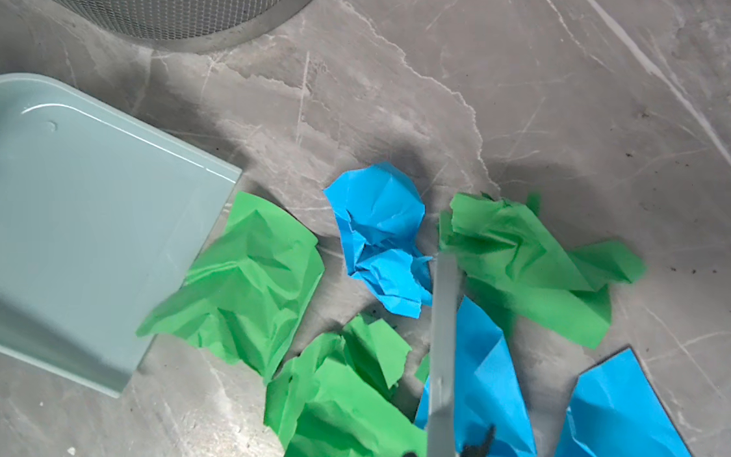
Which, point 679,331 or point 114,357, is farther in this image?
point 114,357

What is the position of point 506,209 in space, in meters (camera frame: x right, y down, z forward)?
(0.065, -0.008, 0.191)

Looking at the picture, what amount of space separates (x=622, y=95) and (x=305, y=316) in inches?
8.14

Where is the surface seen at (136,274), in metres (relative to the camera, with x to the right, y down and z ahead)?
(-0.122, 0.023, 0.261)

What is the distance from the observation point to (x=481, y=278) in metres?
0.205

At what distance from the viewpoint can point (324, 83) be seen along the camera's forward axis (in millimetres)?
256

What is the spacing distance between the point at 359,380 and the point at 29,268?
0.179 metres

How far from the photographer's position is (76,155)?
0.255 meters

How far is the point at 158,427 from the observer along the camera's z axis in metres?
0.260

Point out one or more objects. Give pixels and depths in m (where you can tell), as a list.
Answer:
- thin pale sweeper blade (444,334)
- paper scraps (245,285): 0.248 m
- dustpan (49,225): 0.254 m

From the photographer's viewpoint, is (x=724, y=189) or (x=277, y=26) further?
(x=277, y=26)

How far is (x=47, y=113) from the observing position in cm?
25.0

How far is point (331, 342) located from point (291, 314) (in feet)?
0.085

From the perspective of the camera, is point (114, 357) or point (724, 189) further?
point (114, 357)

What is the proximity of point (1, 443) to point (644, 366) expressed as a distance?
35.4 centimetres

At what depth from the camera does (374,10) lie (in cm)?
25.4

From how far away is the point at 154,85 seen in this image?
0.279m

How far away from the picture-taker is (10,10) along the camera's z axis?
0.999ft
